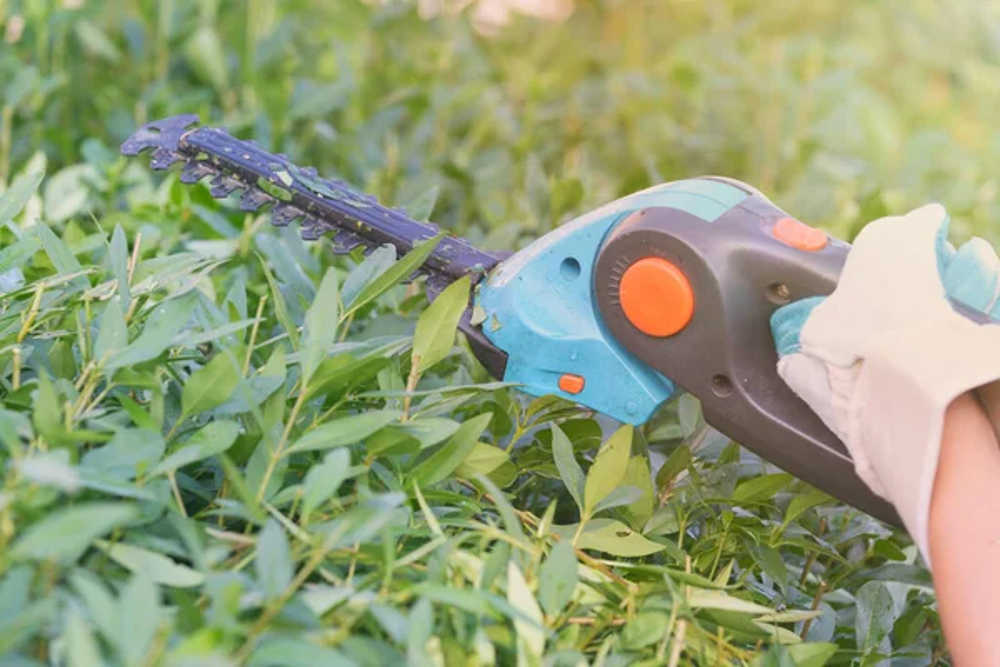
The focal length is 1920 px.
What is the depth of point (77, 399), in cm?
77.8
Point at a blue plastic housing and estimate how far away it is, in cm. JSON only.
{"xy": [570, 312], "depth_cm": 89.2}
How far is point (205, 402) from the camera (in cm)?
78.2
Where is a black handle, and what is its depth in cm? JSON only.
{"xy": [737, 334], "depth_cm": 84.7}
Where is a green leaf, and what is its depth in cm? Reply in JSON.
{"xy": [70, 531], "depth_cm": 68.6}
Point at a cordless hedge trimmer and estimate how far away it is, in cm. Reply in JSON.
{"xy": [595, 295], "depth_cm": 88.5}
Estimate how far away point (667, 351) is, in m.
0.865
